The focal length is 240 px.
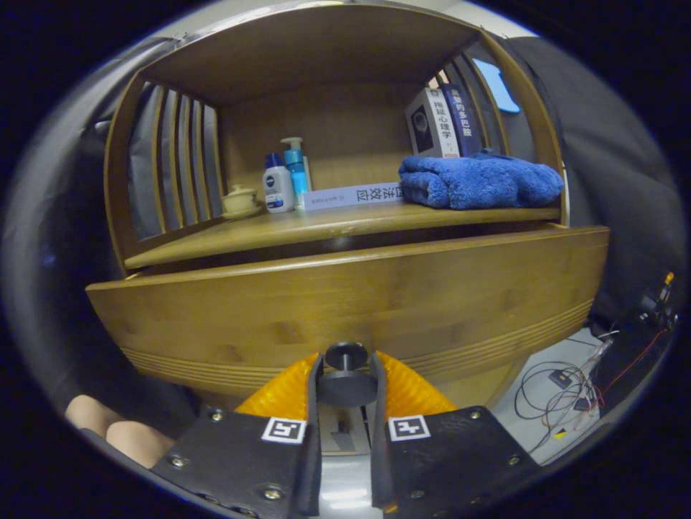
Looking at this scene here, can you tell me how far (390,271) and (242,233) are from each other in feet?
0.56

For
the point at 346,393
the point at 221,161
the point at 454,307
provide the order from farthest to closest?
the point at 221,161, the point at 454,307, the point at 346,393

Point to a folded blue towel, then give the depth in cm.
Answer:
(481, 182), 17.6 cm

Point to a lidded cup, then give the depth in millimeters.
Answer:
(240,200), 426 millimeters

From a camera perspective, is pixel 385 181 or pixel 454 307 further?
pixel 385 181

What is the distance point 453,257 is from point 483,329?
0.07m

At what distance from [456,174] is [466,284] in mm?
118

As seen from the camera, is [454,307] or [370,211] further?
[370,211]

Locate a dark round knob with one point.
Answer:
[346,371]

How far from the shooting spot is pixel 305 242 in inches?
7.87

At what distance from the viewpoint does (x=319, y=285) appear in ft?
0.43

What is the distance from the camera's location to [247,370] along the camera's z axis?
0.487 feet

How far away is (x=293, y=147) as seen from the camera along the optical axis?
43.6 centimetres

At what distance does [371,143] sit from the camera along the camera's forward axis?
48.0 centimetres

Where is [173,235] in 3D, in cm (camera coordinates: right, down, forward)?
(-28.1, -4.9, 30.9)

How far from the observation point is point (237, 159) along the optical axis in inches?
19.01

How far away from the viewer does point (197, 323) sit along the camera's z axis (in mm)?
138

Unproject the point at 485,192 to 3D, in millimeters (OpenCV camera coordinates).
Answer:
(125, -71, 177)

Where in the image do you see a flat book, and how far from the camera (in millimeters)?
(355, 195), 361 millimeters

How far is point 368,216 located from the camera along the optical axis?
0.697 ft

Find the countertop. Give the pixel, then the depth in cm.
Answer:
(286, 227), 21.4 cm

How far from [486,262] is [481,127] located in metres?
0.33
